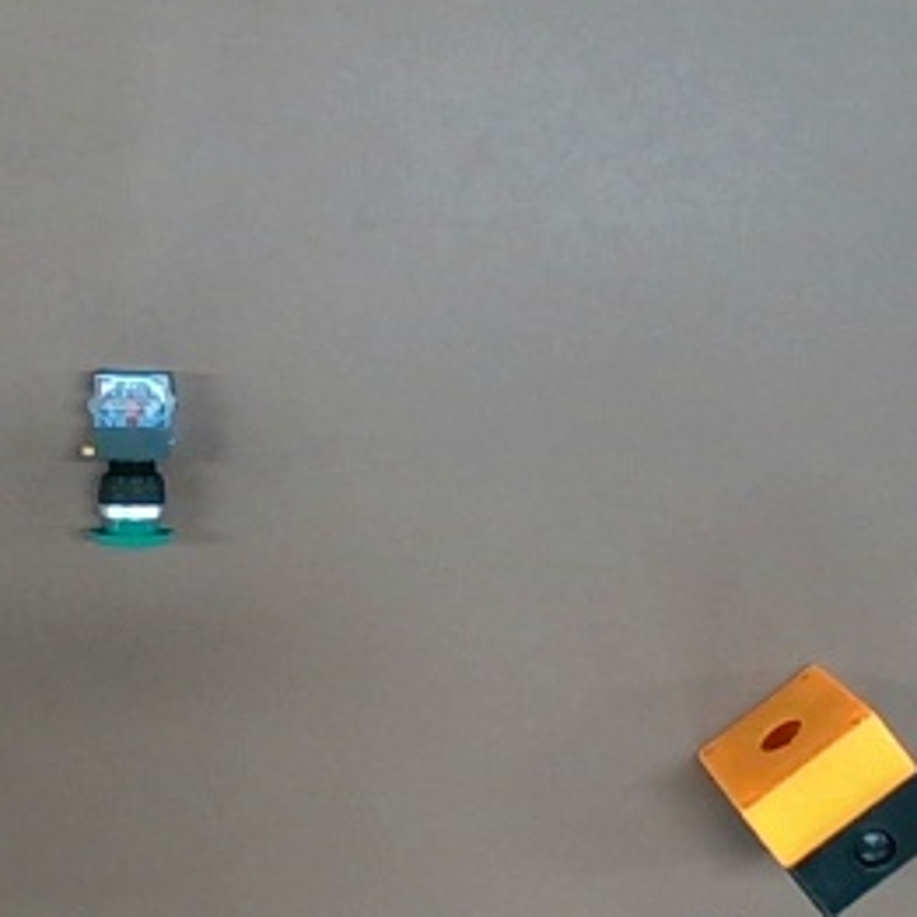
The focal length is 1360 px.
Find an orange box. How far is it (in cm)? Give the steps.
Pixel: (810, 754)
Edge pixels: (742, 811), (873, 711)
Size in the image = √((873 - 742)² + (811 - 711)²) = 165 px
Physical size ≈ 7.0 cm
Distance from the camera = focal length × physical size / size in the image = 1360 × 7.0 / 165 = 57.7 cm
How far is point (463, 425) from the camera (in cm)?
62.5
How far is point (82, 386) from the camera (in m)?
0.617
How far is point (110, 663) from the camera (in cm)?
63.6
